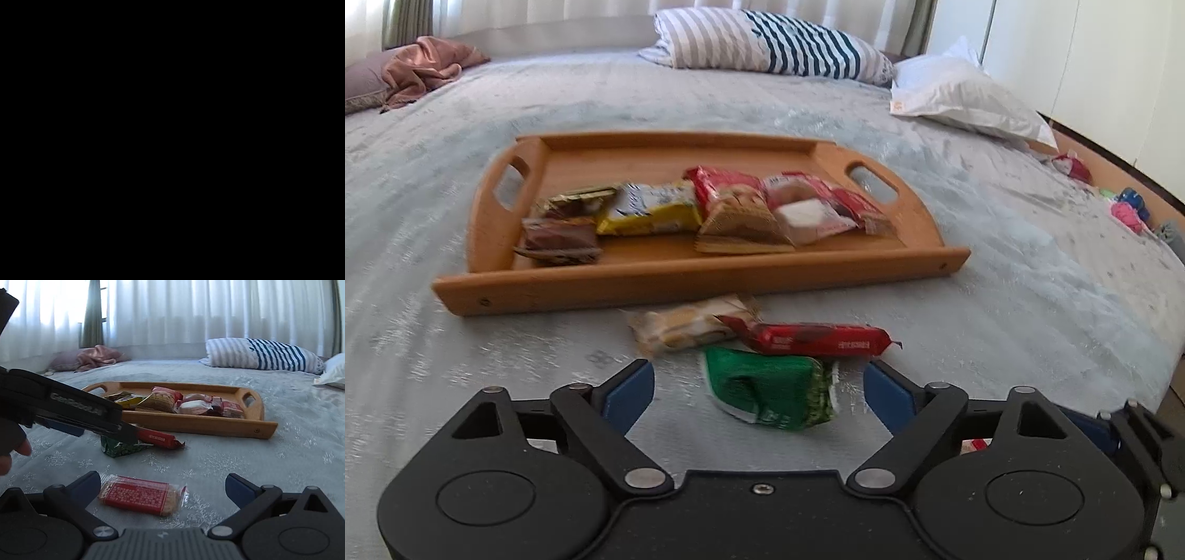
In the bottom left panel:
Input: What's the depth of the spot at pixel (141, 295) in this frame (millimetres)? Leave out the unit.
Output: 1631
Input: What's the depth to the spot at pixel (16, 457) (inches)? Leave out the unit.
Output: 8.2
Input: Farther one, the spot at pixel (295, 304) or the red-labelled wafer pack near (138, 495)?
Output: spot at pixel (295, 304)
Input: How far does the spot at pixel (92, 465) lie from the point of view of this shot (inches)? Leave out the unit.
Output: 8.2
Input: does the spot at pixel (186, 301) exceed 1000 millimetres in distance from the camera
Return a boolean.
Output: true
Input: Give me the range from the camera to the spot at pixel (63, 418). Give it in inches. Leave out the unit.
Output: 4.8
